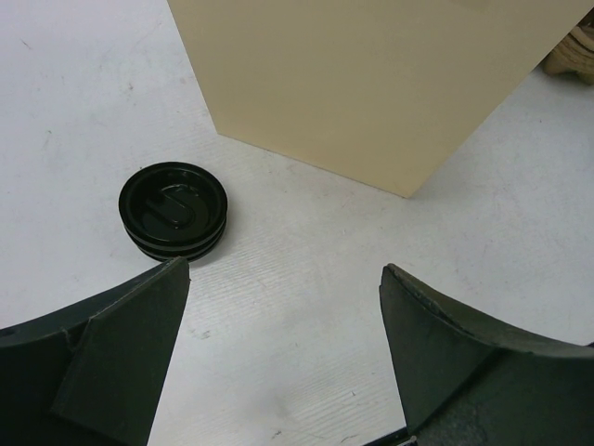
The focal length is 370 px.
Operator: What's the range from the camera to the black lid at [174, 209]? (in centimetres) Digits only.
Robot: 33
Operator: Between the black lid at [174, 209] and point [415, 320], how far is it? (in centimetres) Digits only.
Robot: 27
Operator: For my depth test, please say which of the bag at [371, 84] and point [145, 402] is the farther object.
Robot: bag at [371, 84]
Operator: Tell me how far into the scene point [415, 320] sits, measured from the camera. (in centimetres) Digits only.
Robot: 10
